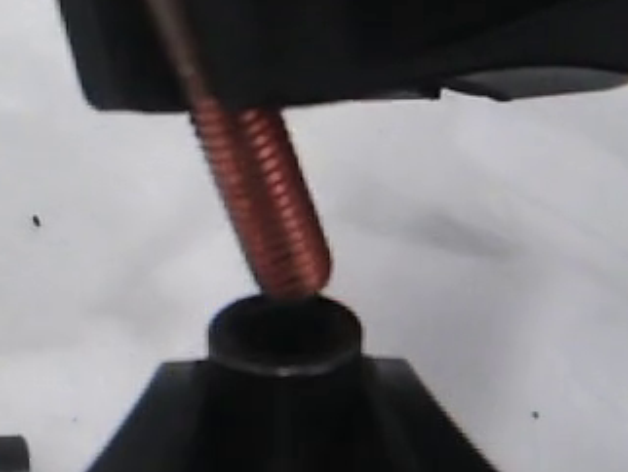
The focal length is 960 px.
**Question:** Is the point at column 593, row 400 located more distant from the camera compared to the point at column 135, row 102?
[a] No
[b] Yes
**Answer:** [b]

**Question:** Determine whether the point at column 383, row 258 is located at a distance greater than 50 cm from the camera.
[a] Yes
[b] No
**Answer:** [b]

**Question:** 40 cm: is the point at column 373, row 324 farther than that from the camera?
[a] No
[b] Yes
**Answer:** [a]

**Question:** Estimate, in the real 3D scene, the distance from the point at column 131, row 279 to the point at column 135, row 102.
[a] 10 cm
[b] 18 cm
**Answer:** [b]

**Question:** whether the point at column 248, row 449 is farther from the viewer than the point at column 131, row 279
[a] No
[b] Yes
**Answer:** [a]

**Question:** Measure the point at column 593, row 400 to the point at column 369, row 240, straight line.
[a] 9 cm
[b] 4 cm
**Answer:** [a]

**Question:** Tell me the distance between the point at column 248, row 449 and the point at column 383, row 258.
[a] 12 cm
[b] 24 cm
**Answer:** [b]

